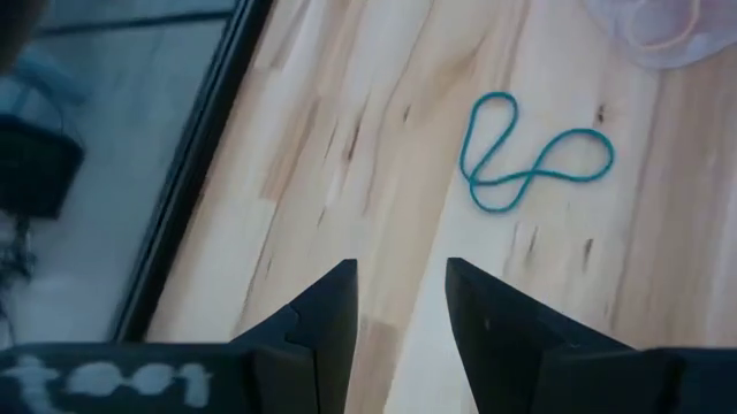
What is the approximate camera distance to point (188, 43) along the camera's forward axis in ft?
6.745

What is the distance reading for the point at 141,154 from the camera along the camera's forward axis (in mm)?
1990

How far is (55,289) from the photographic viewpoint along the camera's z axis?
6.646 ft

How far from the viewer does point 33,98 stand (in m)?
2.469

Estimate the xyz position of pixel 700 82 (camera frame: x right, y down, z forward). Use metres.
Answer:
(0.168, -0.066, 0.188)

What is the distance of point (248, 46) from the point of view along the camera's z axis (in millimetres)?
358

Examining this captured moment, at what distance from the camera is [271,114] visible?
32.6 cm

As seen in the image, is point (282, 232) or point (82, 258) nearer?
point (282, 232)

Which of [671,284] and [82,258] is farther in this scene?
[82,258]

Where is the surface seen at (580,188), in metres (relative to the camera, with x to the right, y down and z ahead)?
(0.113, -0.012, 0.200)

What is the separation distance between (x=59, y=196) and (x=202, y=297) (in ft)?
8.441

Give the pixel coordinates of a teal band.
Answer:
(533, 171)

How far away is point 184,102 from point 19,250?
60.26 inches

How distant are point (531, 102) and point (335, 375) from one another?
0.682 feet

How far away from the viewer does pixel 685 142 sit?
0.604ft

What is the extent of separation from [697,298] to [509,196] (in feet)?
0.316

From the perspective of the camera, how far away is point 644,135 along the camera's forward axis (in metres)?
0.193

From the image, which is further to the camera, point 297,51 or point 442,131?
point 297,51
